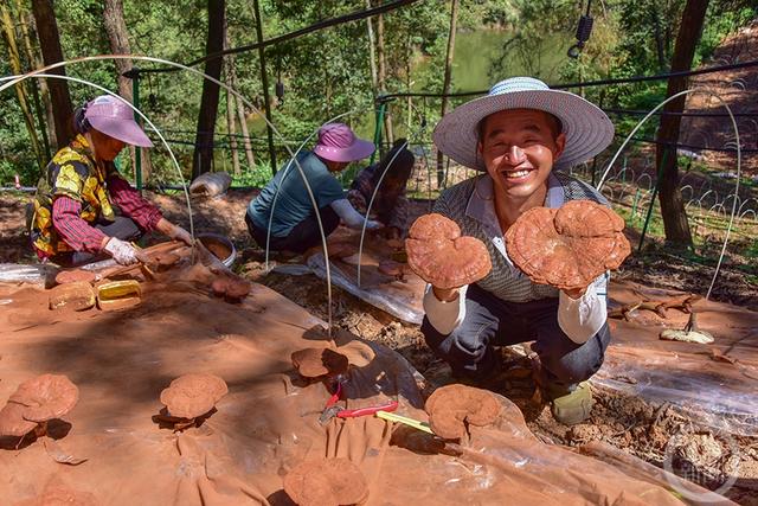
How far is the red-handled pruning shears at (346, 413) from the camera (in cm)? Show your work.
Opposite edges: (320, 416), (398, 403)
Physical span across the view ≈ 27.5 cm
Apparent span = sqrt((398 - 320)^2 + (416 - 403)^2) = 79 px
Focal length ≈ 550 px
Depth = focal length * physical span / apparent span = 550 * 27.5 / 79 = 191.5 cm
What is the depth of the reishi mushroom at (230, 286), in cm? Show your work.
Opposite edges: (210, 285), (250, 290)
Physical span across the view ≈ 21.1 cm
Apparent span = sqrt((250 - 210)^2 + (290 - 285)^2) = 40 px
Depth = focal length * physical span / apparent span = 550 * 21.1 / 40 = 290.1 cm
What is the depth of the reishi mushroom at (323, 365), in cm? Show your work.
Opposite edges: (293, 365), (348, 358)
Physical span across the view ≈ 20.8 cm
Apparent span = sqrt((348 - 293)^2 + (365 - 358)^2) = 55 px
Depth = focal length * physical span / apparent span = 550 * 20.8 / 55 = 208.0 cm
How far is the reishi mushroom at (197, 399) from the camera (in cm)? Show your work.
Opposite edges: (164, 407), (225, 381)
Physical span across the view ≈ 20.6 cm
Apparent span = sqrt((225 - 164)^2 + (407 - 381)^2) = 66 px
Depth = focal length * physical span / apparent span = 550 * 20.6 / 66 = 171.7 cm
